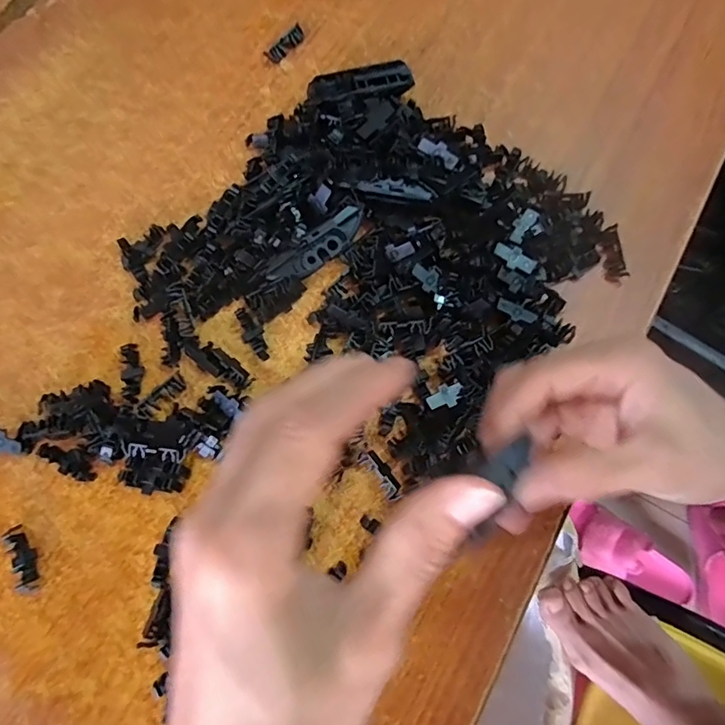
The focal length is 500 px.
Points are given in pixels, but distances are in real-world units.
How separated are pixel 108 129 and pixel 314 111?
14.9 centimetres

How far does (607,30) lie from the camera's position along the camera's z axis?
371 millimetres

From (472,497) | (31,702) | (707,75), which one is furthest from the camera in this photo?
(707,75)

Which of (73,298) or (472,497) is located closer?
(472,497)

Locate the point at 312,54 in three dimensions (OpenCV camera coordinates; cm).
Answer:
(-3.7, -22.7, 36.7)

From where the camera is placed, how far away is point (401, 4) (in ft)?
1.263

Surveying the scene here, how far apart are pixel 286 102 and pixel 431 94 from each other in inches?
4.14

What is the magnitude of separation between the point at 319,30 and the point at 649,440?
1.189 ft

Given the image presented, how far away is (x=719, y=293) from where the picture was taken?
70.0 cm

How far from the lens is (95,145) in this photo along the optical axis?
0.348 m

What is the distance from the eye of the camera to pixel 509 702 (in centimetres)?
48.5

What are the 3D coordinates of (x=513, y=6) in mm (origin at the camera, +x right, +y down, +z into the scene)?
(116, -275, 382)

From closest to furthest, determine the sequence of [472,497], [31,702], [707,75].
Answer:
[472,497], [31,702], [707,75]

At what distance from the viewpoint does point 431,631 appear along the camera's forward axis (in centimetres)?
27.1

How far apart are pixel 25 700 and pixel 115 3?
0.466 metres

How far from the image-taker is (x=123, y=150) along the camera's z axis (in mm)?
347

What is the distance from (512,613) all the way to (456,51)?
1.246ft

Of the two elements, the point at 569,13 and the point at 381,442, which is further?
the point at 569,13

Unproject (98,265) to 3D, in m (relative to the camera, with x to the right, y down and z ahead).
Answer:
(-0.170, -0.063, 0.322)

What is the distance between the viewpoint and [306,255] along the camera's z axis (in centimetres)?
30.7

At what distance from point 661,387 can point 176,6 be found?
426 mm

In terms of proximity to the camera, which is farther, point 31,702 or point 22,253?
point 22,253

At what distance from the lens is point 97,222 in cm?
33.1
